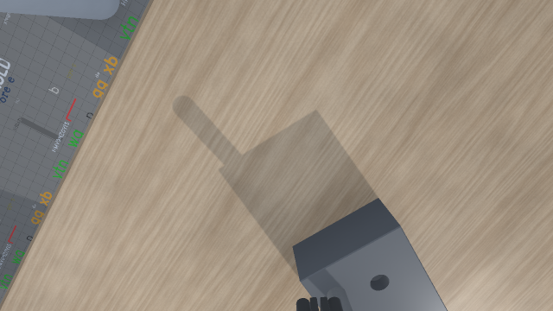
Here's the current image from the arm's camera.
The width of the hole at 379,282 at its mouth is 1.0 cm.
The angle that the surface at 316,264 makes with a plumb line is 0°.
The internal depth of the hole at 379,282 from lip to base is 0.8 cm.
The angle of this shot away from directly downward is 21°.
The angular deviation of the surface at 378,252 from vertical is 90°.
